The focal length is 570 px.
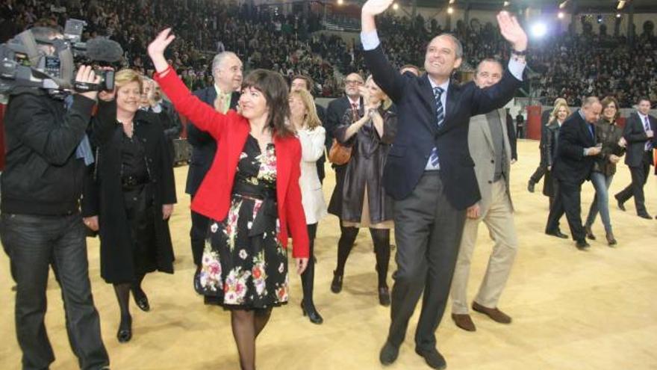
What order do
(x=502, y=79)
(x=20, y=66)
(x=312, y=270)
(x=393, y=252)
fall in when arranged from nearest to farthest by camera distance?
1. (x=20, y=66)
2. (x=502, y=79)
3. (x=312, y=270)
4. (x=393, y=252)

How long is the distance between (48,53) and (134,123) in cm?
121

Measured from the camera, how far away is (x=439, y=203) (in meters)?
3.36

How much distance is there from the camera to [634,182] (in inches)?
336

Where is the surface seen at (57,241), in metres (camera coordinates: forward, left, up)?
(2.87, 1.37, -0.28)

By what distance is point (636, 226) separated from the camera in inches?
308

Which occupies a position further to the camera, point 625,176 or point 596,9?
point 596,9

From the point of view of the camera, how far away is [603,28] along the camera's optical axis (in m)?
33.5

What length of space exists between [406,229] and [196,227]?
68.2 inches

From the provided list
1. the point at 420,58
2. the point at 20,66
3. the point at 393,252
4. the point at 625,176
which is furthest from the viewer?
the point at 420,58

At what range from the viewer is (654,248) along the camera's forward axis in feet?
21.9

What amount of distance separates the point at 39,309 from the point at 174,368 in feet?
2.91

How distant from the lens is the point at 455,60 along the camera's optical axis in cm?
345

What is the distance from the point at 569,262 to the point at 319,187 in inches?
125

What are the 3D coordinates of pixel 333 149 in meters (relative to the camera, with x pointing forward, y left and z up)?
(4.46, -0.04, 0.28)

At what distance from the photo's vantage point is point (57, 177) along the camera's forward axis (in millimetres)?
2758

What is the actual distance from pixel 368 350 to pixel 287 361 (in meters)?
0.55

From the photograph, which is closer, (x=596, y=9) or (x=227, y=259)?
(x=227, y=259)

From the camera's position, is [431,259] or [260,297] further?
[431,259]

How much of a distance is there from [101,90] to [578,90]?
27399 millimetres

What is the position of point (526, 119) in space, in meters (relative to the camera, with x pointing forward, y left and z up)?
(23.69, -8.28, 2.71)

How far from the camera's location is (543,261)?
235 inches

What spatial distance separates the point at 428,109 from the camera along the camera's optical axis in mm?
3363
